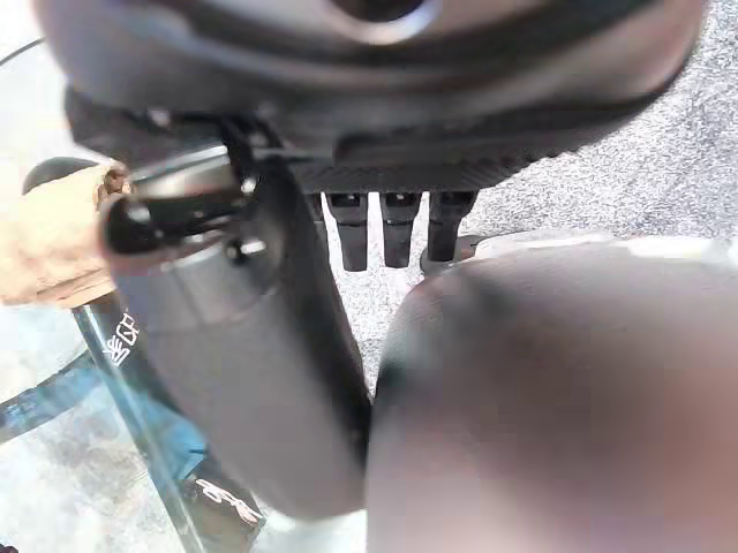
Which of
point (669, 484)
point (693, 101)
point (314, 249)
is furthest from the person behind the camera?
point (693, 101)

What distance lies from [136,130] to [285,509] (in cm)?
8.9

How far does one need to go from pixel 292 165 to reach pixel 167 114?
0.02 meters

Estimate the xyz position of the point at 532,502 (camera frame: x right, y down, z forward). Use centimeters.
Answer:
(2.3, 3.0, 4.8)

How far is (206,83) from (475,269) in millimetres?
68

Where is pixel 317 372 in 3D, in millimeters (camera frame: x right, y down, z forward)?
(-10, 17, 66)

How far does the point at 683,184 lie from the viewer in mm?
528

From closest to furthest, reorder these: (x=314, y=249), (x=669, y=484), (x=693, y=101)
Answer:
(x=669, y=484) → (x=314, y=249) → (x=693, y=101)

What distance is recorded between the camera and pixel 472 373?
6.4cm

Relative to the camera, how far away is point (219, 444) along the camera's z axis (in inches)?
2.85

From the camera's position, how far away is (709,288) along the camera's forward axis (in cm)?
6.4

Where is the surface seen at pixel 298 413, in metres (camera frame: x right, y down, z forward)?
(-0.014, 0.025, 0.068)

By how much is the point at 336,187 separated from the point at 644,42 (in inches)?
2.15

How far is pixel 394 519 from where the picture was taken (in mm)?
61

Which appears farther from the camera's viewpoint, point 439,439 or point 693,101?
point 693,101

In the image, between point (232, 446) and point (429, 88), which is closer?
point (429, 88)

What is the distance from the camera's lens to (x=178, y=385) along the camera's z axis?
0.206 feet

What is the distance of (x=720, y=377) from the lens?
4.9 cm

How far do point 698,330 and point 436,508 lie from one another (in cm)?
5.2

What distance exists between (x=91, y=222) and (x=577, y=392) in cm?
29.1

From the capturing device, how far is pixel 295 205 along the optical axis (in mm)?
60

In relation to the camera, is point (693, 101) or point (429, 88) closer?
point (429, 88)

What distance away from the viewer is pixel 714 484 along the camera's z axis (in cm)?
4.0
